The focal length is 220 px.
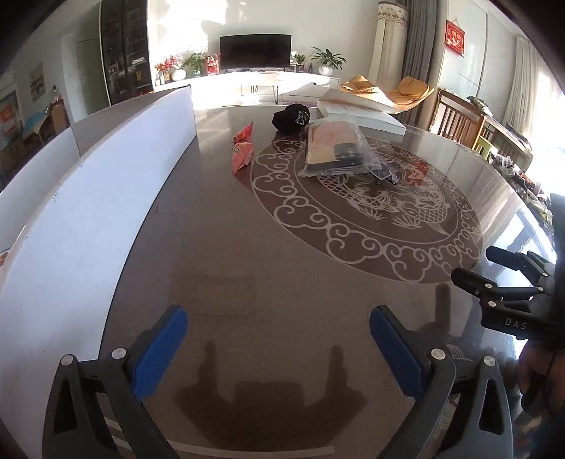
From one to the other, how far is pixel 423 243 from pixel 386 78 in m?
2.936

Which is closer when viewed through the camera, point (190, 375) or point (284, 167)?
point (190, 375)

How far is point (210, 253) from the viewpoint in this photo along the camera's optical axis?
187 millimetres

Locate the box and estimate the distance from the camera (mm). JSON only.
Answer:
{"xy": [106, 184], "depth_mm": 139}

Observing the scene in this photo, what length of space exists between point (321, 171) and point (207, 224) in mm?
158

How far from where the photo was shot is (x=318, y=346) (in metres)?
0.140

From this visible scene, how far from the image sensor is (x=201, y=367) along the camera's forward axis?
0.126m

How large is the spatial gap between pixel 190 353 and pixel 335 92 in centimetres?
54.8

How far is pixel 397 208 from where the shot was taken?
9.28 inches

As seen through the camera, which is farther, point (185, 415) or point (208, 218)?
point (208, 218)

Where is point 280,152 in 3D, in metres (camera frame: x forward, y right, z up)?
(0.310, 0.005, 0.141)

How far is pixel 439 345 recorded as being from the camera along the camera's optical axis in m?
0.132

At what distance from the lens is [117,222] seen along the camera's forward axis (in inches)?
6.34

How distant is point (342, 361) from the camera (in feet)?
0.434

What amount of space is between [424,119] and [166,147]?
2.801 m

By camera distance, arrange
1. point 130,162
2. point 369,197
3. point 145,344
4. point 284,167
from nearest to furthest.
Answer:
point 145,344
point 130,162
point 369,197
point 284,167

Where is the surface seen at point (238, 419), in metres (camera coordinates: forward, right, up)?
(0.105, -0.025, -0.111)

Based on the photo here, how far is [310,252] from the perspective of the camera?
7.53 inches
